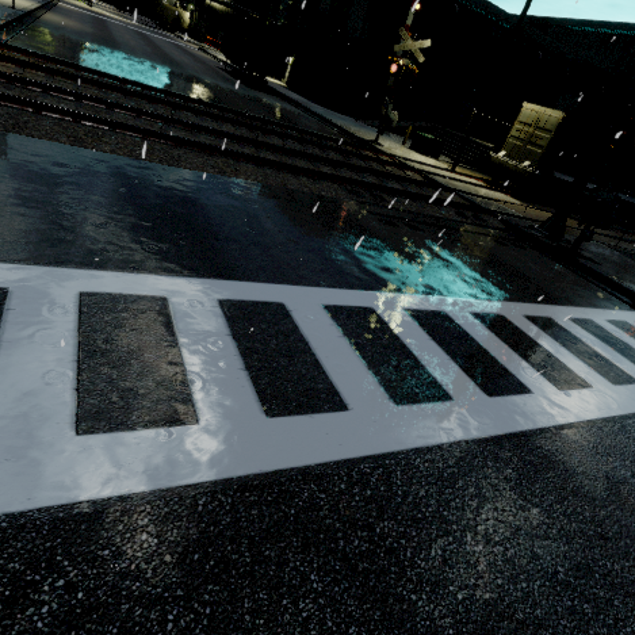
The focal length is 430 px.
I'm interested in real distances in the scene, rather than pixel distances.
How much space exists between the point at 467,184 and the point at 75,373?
64.0 ft

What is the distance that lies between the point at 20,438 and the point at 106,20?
179ft

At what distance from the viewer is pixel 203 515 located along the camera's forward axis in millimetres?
2805

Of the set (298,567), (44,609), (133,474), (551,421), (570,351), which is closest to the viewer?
(44,609)

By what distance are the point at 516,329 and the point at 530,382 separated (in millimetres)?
1645

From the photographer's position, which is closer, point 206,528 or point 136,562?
point 136,562

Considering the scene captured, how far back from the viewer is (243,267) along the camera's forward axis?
19.5 ft

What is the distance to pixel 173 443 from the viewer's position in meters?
3.19

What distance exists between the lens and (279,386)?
4082 millimetres

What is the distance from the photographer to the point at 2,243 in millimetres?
4650

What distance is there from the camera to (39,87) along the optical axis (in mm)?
9869

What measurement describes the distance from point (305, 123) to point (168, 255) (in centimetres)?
1904

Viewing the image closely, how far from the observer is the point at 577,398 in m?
5.73

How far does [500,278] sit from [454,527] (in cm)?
717

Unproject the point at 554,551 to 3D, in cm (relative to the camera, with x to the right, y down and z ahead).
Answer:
(186, 183, 343)

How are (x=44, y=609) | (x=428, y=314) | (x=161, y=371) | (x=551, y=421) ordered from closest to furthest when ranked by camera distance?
(x=44, y=609), (x=161, y=371), (x=551, y=421), (x=428, y=314)

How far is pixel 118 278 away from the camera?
188 inches

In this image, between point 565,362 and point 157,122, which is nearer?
point 565,362

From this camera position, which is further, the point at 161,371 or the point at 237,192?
the point at 237,192

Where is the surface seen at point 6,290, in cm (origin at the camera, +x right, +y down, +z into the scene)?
(-287, -26, 403)

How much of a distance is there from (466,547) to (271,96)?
31.3 m

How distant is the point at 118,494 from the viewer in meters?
2.75

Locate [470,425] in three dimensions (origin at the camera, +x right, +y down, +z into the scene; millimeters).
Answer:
(1586, 1114, 4489)
